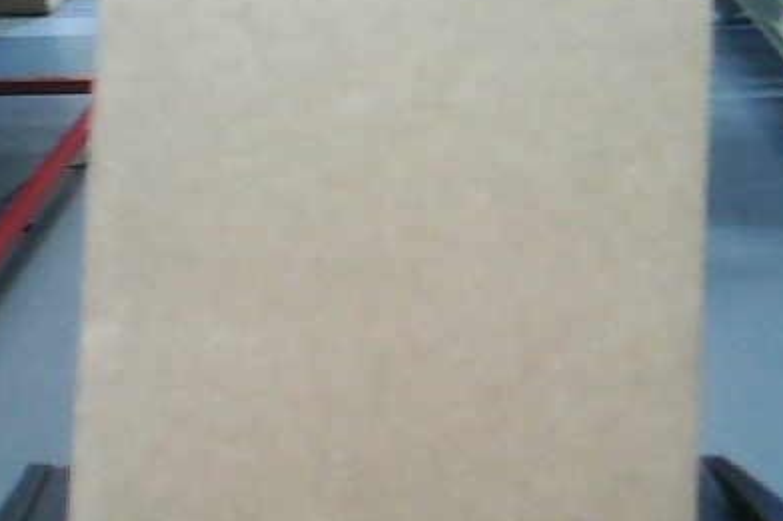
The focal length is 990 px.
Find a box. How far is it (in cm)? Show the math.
Position in the image: (396, 210)
Opposite edges: (84, 279), (701, 299)
Size in pixels = √((701 - 84)² + (299 - 279)²) = 617 px
Physical size ≈ 4.7 cm
Depth = focal length × physical size / size in pixels = 990 × 4.7 / 617 = 7.5 cm
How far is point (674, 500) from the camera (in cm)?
7.6
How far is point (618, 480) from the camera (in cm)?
7.5
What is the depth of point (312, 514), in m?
0.075
